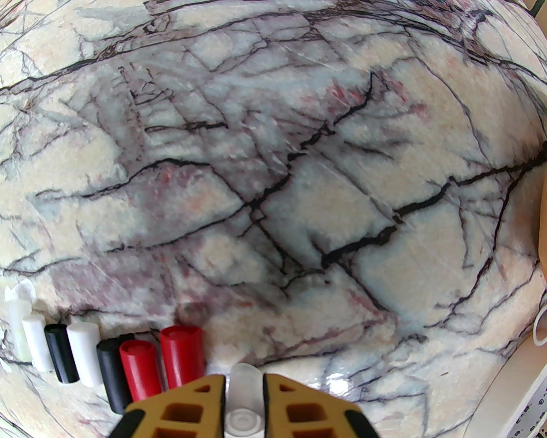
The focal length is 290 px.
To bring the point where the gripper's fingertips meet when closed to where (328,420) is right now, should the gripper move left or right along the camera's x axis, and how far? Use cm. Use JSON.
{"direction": "right", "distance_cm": 1.8}

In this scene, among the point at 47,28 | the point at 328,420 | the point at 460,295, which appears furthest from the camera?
the point at 47,28

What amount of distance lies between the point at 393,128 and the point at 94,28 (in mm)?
181

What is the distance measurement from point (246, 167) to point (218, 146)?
0.59 inches

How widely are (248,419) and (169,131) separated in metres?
0.116

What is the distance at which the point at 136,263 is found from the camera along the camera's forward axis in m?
0.120

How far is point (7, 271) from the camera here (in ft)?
0.415

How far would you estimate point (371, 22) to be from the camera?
11.5 cm

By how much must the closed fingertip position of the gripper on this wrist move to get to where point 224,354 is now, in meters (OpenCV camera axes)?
(-0.012, 0.009, 0.027)

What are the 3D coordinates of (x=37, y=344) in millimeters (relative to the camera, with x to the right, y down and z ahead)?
(-113, 66, 111)

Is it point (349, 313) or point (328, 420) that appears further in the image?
point (349, 313)

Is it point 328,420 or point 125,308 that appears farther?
point 125,308

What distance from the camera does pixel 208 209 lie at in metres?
0.118

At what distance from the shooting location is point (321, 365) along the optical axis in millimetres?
113

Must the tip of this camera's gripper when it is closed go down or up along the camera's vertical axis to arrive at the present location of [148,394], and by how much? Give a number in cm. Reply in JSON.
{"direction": "down", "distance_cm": 2.8}

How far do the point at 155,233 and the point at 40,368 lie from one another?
108 mm

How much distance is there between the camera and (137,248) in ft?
0.394

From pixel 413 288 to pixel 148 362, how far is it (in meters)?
0.121

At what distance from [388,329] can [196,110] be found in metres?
0.131

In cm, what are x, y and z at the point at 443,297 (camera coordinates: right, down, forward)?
(9.6, 3.7, 11.0)

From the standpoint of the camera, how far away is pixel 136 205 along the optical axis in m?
0.121

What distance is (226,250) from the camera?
0.386ft

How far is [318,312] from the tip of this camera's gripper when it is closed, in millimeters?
39

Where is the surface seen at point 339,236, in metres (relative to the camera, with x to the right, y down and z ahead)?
(0.038, 0.006, 0.114)

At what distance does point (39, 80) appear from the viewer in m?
0.129

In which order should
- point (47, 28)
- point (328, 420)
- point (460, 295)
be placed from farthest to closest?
point (47, 28), point (460, 295), point (328, 420)
